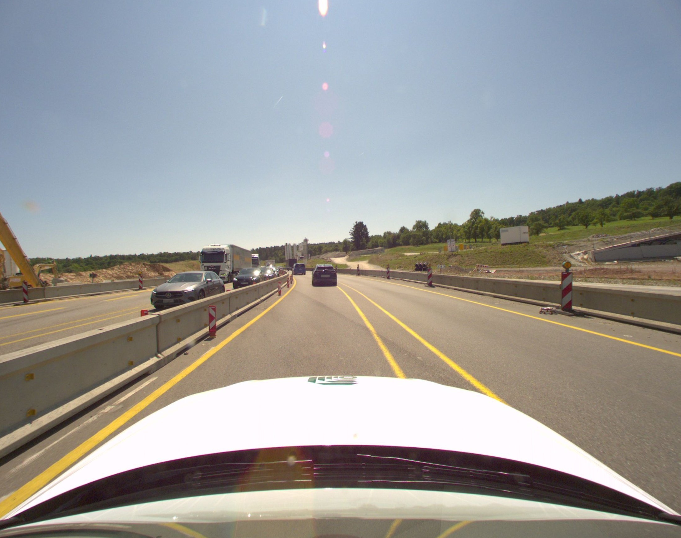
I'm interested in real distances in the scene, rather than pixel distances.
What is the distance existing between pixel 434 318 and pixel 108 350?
731 centimetres

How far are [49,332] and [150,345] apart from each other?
5757 millimetres

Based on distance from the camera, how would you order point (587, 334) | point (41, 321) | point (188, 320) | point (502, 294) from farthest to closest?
point (502, 294)
point (41, 321)
point (587, 334)
point (188, 320)

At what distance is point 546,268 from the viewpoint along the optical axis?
4253 centimetres

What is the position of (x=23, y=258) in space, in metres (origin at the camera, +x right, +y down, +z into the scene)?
(-24.07, -0.79, 21.87)

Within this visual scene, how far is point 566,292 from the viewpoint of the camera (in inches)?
351

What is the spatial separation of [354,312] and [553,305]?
20.3 ft

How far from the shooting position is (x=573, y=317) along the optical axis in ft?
27.3

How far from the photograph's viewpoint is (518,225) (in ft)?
182

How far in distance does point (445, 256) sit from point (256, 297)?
55047 mm

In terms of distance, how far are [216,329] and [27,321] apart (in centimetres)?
808

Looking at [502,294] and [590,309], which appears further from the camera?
[502,294]

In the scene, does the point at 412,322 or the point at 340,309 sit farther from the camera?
the point at 340,309

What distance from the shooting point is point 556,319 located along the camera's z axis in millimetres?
8045

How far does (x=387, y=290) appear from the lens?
56.6 ft

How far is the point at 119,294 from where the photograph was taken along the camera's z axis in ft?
67.3

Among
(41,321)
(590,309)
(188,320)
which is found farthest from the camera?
(41,321)

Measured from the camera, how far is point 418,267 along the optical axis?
5758 cm

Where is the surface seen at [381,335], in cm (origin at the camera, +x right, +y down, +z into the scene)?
(85, 140, 648)

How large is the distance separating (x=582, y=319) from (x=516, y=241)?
2156 inches

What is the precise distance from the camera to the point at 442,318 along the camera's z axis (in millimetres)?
8333

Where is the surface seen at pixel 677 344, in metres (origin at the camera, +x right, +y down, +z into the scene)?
(5.90, 1.30, 5.59)
